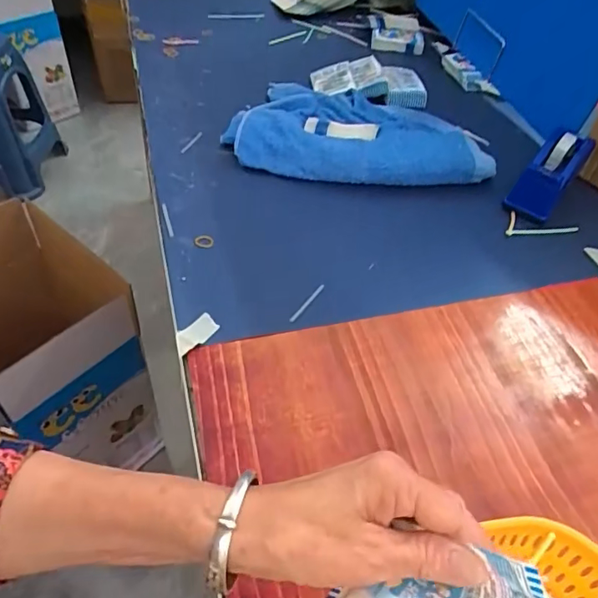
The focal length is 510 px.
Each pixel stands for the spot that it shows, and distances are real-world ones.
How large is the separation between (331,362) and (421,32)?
2.497 feet

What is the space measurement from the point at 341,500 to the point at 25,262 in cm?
79.5

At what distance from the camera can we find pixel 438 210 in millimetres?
709

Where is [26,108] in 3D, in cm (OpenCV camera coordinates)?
(-95.9, -67.1, 178.0)

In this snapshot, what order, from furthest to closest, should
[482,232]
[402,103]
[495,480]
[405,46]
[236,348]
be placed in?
[405,46] → [402,103] → [482,232] → [236,348] → [495,480]

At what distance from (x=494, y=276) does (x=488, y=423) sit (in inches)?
13.30

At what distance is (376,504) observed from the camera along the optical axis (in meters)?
0.247

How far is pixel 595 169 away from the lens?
2.285 feet

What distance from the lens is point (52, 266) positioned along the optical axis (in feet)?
2.793

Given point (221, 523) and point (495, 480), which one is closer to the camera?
point (221, 523)

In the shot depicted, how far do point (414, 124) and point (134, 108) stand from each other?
1310mm

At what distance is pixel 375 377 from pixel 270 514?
0.844ft

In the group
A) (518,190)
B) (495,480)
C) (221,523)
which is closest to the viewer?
(221,523)

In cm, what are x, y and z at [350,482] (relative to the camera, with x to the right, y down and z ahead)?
(2.5, 9.0, 25.0)

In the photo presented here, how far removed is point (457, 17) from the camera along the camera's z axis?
34.88 inches

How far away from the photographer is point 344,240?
0.806 metres

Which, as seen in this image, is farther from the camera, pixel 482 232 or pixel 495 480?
pixel 482 232

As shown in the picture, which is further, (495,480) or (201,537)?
(495,480)

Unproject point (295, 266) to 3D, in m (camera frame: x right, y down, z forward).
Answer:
(-0.006, -0.055, 0.867)

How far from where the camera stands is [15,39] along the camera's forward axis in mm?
1799

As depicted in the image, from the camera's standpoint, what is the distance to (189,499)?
0.250m

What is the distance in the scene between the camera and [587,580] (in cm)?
32.7

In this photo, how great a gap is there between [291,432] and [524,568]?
0.819 feet
